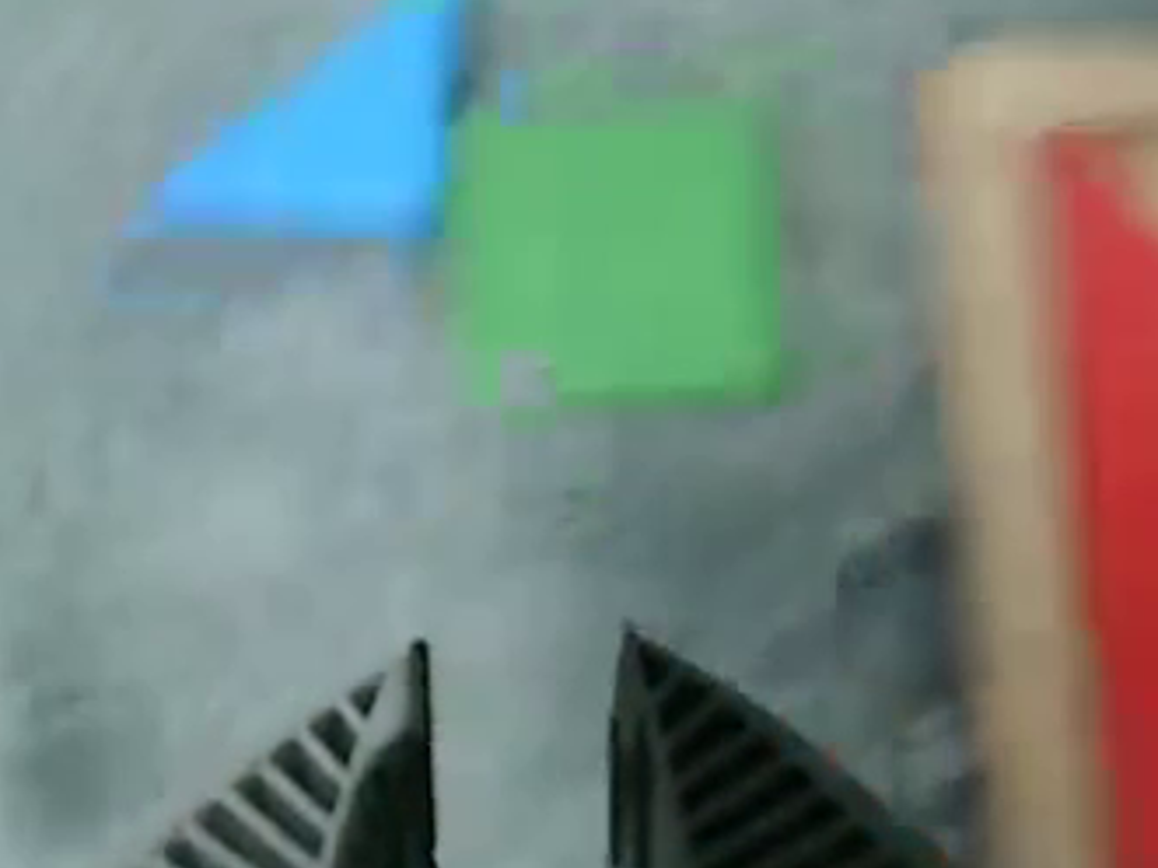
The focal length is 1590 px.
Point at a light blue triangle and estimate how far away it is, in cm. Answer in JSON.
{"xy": [337, 131], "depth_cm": 15.6}
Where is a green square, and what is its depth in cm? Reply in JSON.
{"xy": [620, 253], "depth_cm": 15.1}
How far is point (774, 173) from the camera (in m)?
0.160
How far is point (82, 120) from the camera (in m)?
0.163
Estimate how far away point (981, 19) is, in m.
0.160
